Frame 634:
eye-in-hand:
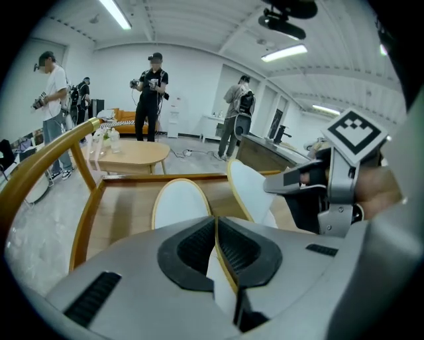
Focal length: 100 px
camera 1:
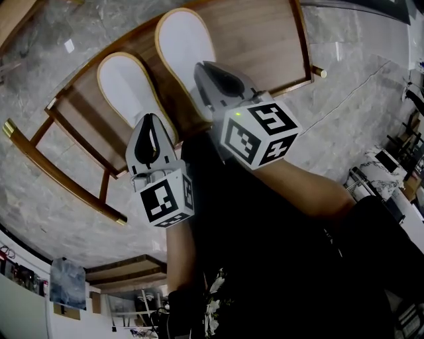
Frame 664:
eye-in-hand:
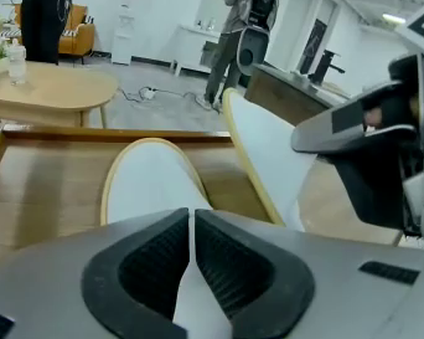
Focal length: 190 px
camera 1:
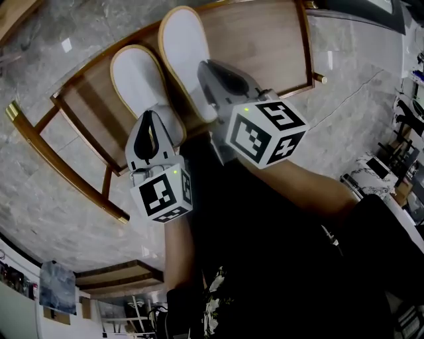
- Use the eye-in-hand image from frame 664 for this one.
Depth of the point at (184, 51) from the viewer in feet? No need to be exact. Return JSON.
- {"answer_ft": 8}
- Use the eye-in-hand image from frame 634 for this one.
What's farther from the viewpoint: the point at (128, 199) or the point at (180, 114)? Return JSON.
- {"answer": "point at (180, 114)"}
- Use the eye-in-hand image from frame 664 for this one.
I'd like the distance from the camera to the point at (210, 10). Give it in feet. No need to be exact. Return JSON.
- {"answer_ft": 8}
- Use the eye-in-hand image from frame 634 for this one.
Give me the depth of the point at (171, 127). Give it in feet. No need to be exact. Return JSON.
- {"answer_ft": 8}
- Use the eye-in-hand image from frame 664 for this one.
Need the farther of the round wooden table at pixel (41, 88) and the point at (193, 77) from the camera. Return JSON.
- {"answer": "point at (193, 77)"}
